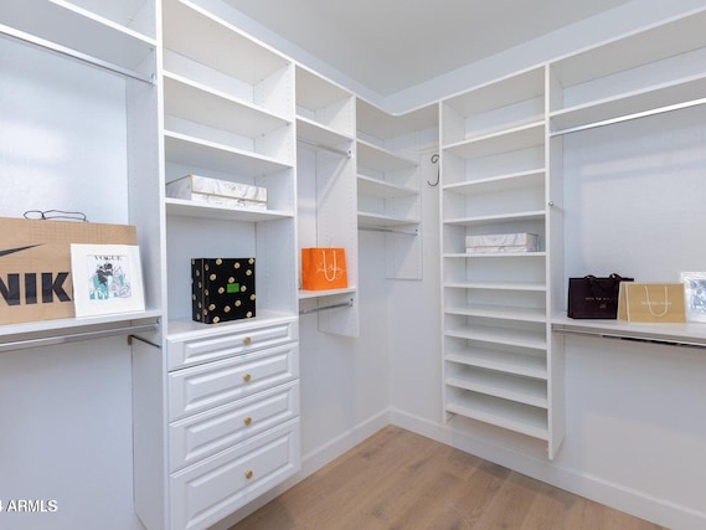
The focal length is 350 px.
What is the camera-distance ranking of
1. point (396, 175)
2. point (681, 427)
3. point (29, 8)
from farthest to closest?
point (396, 175) > point (681, 427) > point (29, 8)

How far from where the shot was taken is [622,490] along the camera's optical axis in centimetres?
190

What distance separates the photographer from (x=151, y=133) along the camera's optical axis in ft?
4.46

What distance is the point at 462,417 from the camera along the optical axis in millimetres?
2540

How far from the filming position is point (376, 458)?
247 cm

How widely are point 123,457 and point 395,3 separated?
2.59 m

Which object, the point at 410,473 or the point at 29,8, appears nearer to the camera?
the point at 29,8

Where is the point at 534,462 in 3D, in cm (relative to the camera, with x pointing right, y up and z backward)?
(115, -125, -220)

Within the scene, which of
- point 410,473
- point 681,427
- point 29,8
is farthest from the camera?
point 410,473

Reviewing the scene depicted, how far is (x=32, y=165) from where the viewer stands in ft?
4.44

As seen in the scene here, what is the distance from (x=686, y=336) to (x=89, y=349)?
2.53 m

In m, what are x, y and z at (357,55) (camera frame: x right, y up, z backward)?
(0.04, 1.43, -2.40)

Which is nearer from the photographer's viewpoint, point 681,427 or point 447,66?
point 681,427

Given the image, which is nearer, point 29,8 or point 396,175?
point 29,8

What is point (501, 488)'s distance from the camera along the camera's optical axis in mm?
2118

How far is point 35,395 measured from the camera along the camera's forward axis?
1.36 meters

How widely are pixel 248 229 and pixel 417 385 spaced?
5.96ft

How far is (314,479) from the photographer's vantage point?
2255 millimetres

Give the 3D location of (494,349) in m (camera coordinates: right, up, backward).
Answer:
(0.98, -0.58, -2.39)

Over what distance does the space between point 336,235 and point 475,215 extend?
1.03 meters

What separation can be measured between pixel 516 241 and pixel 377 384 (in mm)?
1600

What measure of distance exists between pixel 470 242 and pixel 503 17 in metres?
1.31

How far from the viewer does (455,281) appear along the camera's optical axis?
239 centimetres
